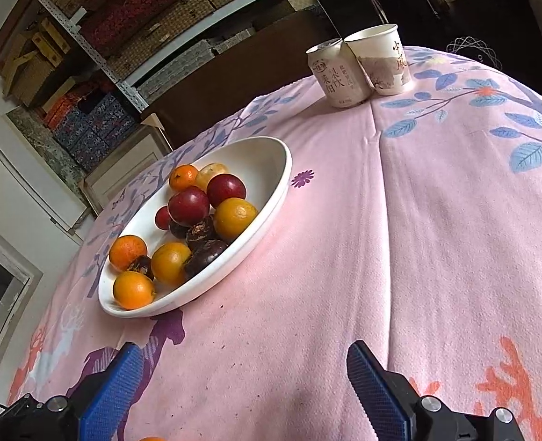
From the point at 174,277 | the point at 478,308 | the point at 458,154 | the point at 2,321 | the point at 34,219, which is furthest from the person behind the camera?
the point at 34,219

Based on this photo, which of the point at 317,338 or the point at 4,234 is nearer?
the point at 317,338

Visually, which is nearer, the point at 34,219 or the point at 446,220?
the point at 446,220

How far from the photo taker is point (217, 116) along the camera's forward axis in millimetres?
1197

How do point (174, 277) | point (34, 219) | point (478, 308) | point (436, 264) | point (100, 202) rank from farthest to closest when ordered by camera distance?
point (100, 202) > point (34, 219) > point (174, 277) > point (436, 264) > point (478, 308)

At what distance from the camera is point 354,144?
0.28 m

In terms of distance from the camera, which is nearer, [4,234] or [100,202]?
[4,234]

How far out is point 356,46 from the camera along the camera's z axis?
29.5 cm

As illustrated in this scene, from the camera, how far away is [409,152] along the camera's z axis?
0.22 metres

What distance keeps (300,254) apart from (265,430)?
0.12 metres

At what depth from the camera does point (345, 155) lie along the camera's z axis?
0.28 metres

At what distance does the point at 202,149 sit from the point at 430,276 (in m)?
0.49

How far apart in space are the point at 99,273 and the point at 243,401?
1.241ft

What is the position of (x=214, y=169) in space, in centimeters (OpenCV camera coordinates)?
(-6.4, -6.1, 32.8)

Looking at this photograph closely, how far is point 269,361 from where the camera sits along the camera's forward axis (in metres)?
0.16

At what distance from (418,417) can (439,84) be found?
0.34 metres

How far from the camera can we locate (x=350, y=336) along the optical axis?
0.462 feet

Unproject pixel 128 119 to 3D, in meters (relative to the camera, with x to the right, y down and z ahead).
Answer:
(-0.709, -0.548, 1.297)

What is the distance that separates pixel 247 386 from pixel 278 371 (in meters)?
0.02

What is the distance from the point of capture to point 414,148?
8.78 inches

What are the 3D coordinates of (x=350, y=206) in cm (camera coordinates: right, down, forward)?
(6.1, -1.2, 22.0)

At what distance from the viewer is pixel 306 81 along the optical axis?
545 millimetres

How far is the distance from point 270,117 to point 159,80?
0.97 m
